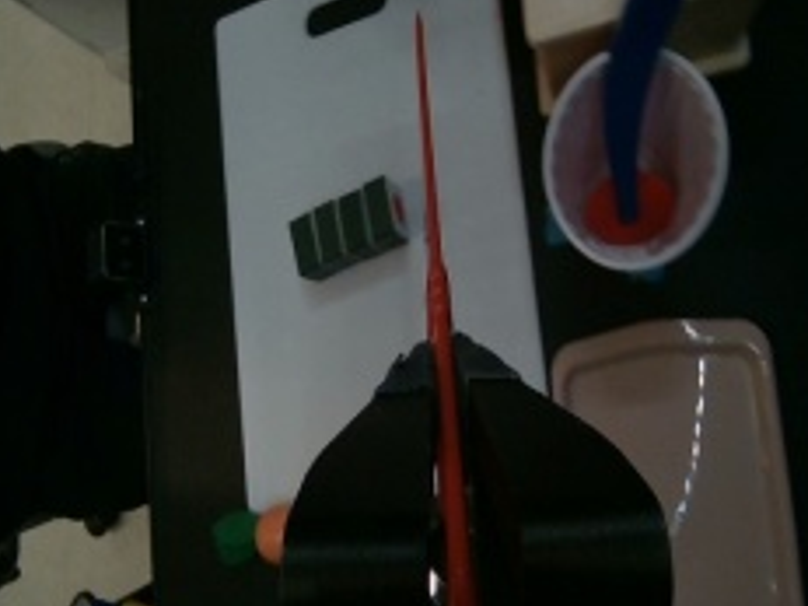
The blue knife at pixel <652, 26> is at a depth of 30 centimeters.
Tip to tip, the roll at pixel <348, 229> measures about 9 centimeters.
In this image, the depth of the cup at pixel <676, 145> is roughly 35 centimeters.
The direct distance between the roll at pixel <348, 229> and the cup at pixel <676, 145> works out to 24 centimeters.
